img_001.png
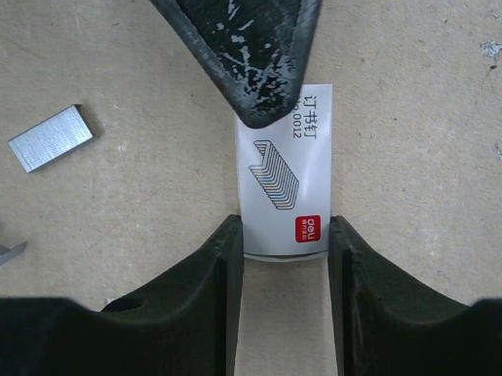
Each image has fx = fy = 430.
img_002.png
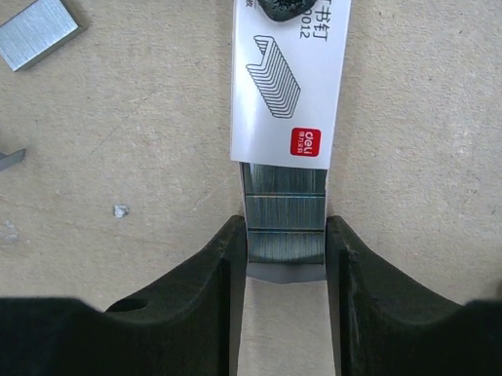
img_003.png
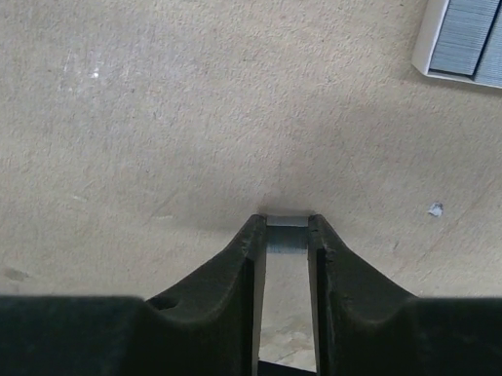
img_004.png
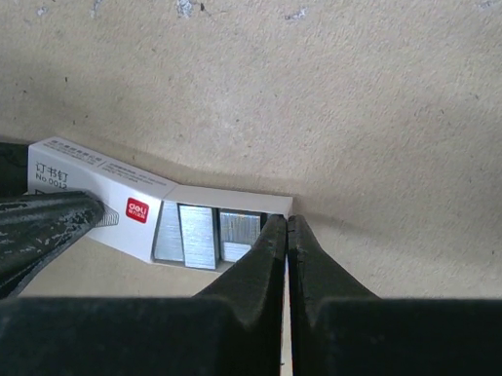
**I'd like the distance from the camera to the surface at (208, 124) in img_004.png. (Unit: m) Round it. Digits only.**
0.15

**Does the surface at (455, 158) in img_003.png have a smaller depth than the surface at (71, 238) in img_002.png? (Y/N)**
Y.

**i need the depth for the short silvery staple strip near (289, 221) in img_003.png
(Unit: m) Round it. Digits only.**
0.15

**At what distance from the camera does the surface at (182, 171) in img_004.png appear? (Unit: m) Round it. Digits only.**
0.17

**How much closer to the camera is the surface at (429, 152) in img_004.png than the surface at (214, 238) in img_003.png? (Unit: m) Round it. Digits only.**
0.02

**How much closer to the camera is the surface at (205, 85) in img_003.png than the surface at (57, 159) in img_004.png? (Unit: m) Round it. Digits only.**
0.03

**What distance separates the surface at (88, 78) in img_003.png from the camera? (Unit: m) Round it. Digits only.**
0.13

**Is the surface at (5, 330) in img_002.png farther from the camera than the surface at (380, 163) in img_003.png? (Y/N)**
N.

